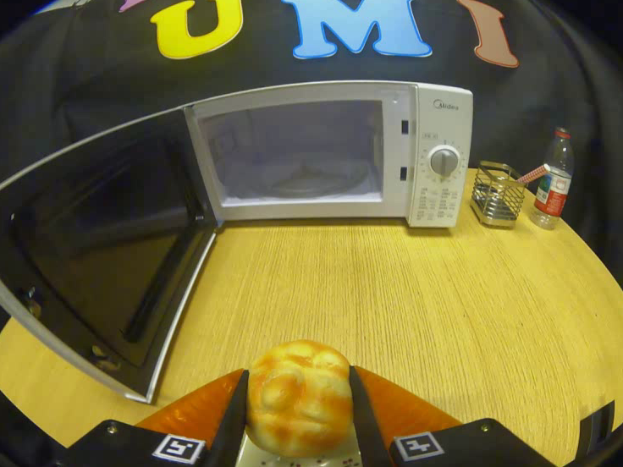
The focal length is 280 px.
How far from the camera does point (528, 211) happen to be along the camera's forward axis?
0.42 m

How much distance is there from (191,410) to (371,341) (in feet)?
0.64

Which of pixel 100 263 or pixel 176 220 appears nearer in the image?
pixel 100 263

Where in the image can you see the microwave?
(335, 156)

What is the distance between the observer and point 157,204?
0.28 metres

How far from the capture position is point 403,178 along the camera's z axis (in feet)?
1.18

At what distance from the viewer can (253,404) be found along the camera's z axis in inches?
4.12

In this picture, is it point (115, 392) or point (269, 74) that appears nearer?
point (115, 392)

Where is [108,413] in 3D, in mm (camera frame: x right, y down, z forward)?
(-217, 210, 171)

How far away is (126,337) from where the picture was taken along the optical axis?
7.31 inches

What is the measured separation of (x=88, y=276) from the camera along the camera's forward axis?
0.16 meters

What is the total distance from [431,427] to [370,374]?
0.196 feet

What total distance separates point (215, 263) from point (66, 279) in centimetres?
24.4

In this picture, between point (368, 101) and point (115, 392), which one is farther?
point (368, 101)

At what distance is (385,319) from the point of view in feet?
0.86

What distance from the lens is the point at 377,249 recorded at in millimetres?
360

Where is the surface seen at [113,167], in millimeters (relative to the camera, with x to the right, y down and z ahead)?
(-181, -77, 204)

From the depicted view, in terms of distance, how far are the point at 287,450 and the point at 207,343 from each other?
19.7cm
